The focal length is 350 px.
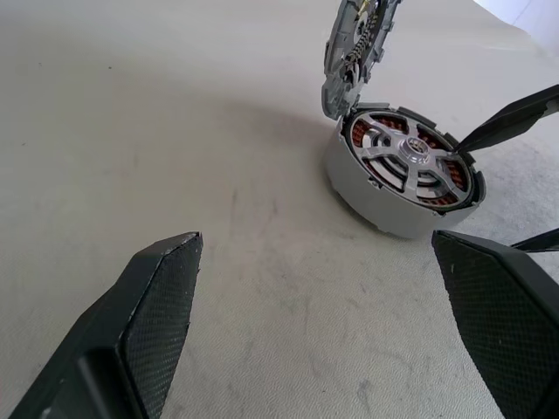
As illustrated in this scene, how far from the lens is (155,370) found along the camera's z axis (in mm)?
68

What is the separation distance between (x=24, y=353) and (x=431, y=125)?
222mm

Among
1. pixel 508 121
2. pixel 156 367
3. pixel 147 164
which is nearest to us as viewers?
pixel 156 367

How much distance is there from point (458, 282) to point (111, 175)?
0.134 meters

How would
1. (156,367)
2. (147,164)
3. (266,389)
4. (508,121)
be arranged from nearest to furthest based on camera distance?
(156,367) < (266,389) < (147,164) < (508,121)

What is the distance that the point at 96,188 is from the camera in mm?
137

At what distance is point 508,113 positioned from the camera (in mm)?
196

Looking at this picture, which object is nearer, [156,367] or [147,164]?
[156,367]

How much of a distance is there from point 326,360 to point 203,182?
0.090 m

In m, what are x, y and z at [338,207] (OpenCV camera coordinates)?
(0.029, -0.002, 0.169)

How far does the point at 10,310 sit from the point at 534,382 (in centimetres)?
13.2

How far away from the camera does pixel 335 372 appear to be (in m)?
0.115

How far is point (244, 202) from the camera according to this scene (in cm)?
15.5

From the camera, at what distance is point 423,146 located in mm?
191

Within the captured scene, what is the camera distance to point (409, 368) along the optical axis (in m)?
0.121

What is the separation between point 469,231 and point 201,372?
160 millimetres

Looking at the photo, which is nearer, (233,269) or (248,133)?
(233,269)

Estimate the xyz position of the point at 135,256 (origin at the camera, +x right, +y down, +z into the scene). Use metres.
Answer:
(-0.033, 0.010, 0.077)

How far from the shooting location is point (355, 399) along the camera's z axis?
0.363 feet

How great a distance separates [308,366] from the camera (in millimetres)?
114

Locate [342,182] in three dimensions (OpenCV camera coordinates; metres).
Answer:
(0.031, -0.014, 0.167)

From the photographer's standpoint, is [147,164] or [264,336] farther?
[147,164]

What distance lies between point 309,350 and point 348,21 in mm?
140
